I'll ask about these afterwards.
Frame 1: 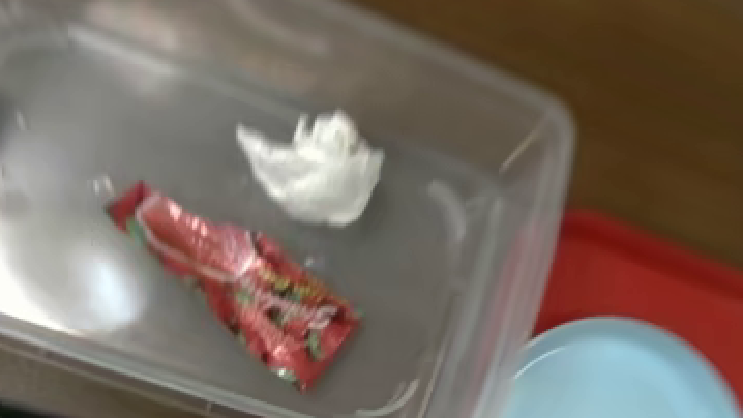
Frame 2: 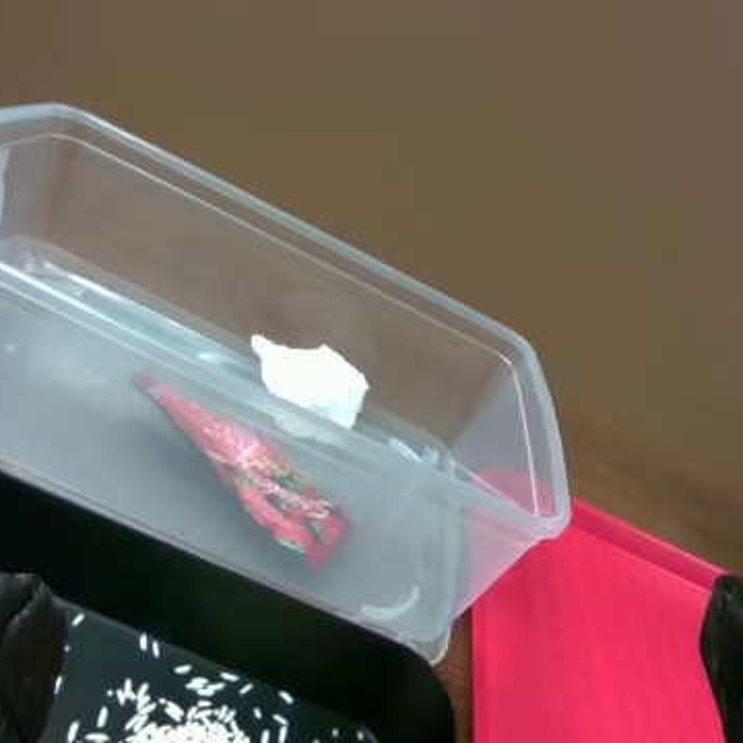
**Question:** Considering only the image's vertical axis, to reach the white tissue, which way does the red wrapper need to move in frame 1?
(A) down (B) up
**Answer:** B

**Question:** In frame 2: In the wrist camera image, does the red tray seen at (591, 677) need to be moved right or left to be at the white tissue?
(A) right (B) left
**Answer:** B

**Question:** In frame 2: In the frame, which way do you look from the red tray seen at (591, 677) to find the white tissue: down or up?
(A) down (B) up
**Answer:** B

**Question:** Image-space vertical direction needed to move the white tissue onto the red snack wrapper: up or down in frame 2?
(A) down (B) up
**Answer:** A

